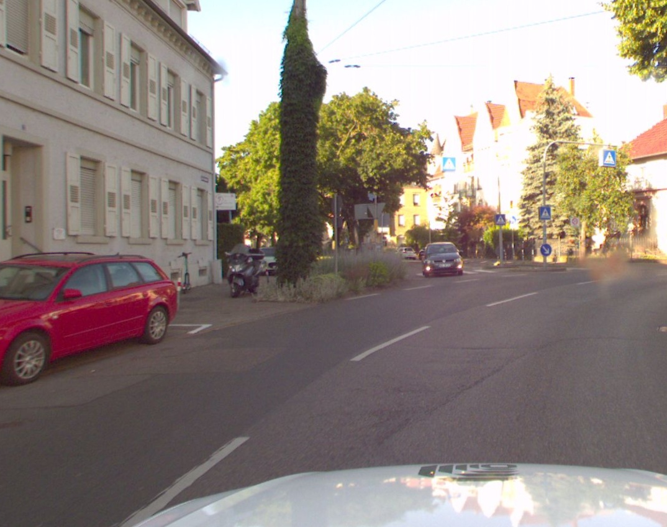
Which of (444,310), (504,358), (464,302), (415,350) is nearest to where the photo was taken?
(504,358)

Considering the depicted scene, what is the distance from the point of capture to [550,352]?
23.6ft

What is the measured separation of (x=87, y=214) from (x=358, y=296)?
6887 millimetres

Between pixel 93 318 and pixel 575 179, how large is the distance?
34238 millimetres

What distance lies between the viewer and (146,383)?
23.3 ft

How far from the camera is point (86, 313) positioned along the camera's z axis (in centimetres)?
907

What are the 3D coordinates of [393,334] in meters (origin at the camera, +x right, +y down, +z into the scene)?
(0.98, 1.05, 9.15)

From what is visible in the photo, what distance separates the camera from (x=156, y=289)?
10716mm

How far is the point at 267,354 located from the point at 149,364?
143 centimetres

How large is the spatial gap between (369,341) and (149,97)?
1403 cm

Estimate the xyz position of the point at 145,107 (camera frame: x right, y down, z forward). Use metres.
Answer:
(-5.26, -4.57, 19.15)

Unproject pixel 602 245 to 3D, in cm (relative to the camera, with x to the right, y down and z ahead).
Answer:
(2068, -134, 4283)

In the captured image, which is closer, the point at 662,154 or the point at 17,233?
the point at 17,233

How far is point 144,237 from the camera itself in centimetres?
1907

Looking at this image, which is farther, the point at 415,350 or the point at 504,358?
the point at 415,350

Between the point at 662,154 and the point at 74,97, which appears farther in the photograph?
the point at 662,154

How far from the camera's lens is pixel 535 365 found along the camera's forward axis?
6.55 metres

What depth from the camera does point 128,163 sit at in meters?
18.1

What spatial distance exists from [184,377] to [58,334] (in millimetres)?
2362

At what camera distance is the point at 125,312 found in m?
9.88

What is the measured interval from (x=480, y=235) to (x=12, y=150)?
50.2m

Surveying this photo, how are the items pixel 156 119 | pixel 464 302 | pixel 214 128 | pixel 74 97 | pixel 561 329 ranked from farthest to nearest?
pixel 214 128 → pixel 156 119 → pixel 74 97 → pixel 464 302 → pixel 561 329

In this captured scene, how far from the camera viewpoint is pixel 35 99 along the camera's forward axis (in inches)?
553
